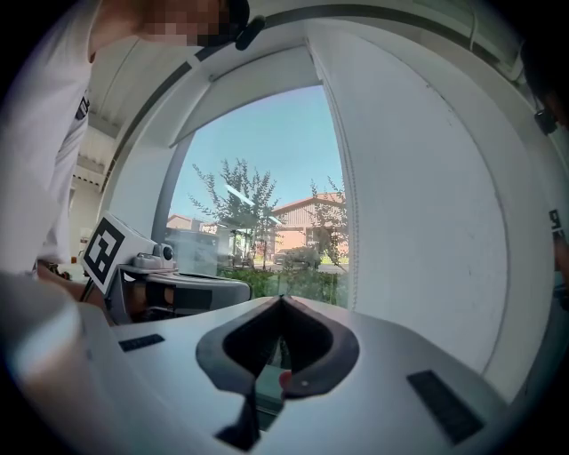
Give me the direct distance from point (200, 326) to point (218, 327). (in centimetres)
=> Approximately 0.9cm.
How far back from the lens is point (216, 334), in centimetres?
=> Roughly 4.8cm.
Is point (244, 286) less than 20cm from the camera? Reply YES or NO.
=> YES
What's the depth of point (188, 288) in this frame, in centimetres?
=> Depth: 9.6cm.
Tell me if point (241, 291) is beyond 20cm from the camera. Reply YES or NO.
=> NO
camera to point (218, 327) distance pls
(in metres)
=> The depth is 0.054m.
